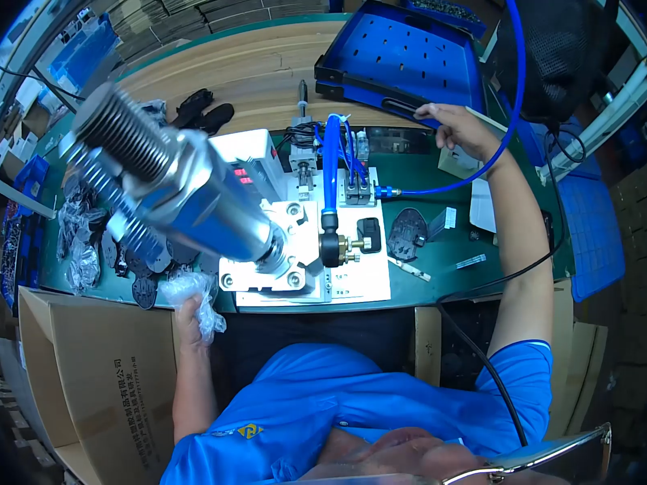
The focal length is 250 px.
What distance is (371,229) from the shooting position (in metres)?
0.457

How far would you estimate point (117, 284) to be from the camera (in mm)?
519

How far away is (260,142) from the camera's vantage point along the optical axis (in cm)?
33.9

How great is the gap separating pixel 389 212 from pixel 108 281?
81.6cm

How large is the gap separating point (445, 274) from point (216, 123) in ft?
2.234

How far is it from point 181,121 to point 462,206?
2.529ft

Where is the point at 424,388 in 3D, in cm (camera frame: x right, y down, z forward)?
(13.5, 19.7, 27.3)

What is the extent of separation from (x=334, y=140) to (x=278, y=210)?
7.6cm

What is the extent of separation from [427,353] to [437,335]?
0.256 ft

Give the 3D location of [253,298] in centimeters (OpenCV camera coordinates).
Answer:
(-13.9, 11.1, 47.2)

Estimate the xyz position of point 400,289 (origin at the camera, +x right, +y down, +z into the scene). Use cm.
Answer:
(15.7, 9.7, 48.9)

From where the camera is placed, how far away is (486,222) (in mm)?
434

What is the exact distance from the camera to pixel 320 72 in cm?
47.4

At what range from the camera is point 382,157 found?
544 millimetres

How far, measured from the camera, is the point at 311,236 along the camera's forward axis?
0.165 meters

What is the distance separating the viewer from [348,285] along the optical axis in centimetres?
45.6

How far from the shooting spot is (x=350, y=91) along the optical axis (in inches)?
20.05
